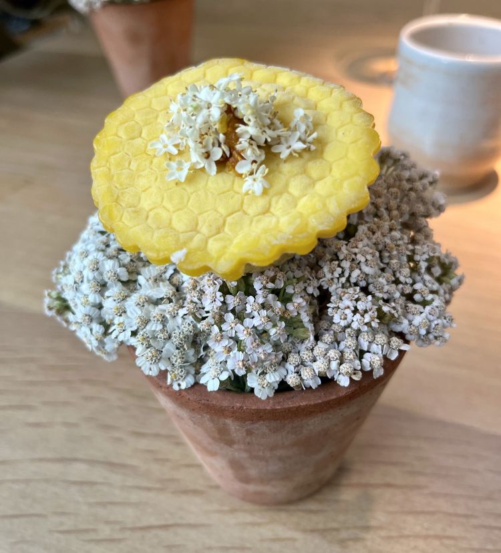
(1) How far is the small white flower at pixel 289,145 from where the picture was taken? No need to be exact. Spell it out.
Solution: nineteen centimetres
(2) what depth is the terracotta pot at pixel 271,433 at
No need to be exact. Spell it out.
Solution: twenty centimetres
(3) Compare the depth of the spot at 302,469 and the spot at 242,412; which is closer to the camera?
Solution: the spot at 242,412
